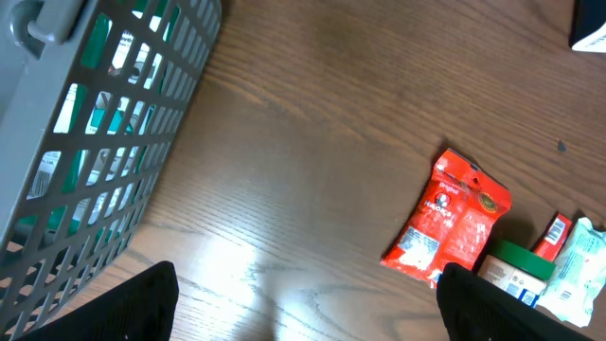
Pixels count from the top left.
forward distance from the jaw tips along the gripper's pointing direction to the red snack packet near (466, 200) ... 249mm
the red snack packet near (466, 200) offset from gripper (L/R) ... Right 196mm
